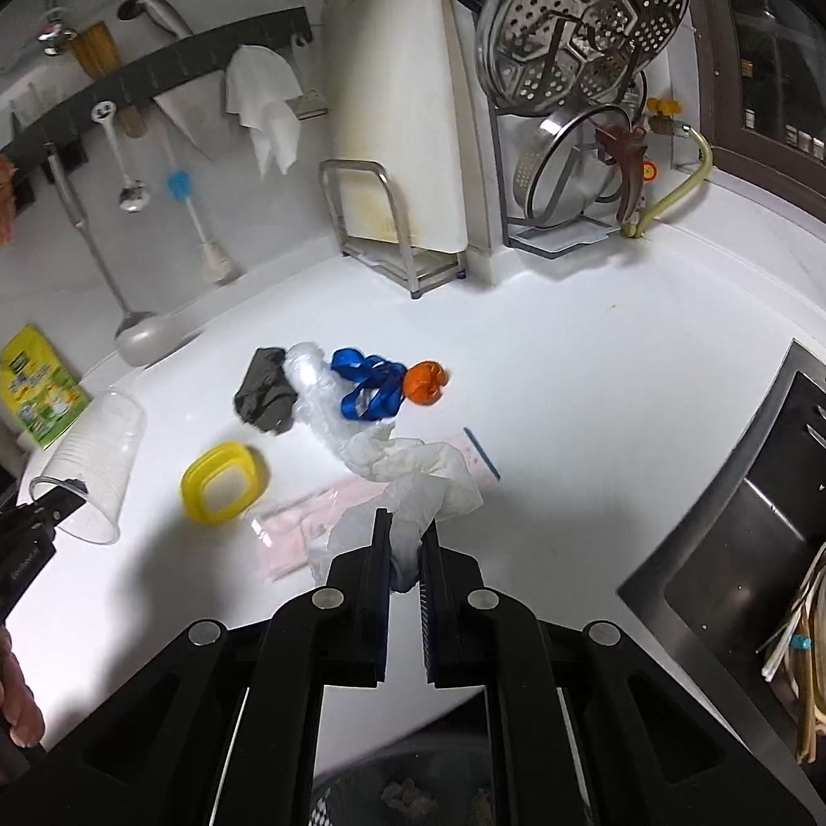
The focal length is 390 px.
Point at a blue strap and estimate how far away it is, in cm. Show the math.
Location: (368, 388)
Edge pixels: (363, 421), (370, 354)
Size in pixels = √((370 - 363)² + (421 - 354)²) = 67 px
Actual size ≈ 5.7 cm
Depth = focal length · actual size / size in pixels = 390 · 5.7 / 67 = 33.2 cm
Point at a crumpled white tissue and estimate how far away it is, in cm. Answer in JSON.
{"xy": [419, 483], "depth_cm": 14.3}
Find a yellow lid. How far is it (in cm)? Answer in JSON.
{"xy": [222, 483], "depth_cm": 31.9}
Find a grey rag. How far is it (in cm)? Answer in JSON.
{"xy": [267, 401], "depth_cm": 34.2}
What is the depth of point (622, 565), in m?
0.212
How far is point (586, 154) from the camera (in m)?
0.279
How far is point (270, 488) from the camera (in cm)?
30.6
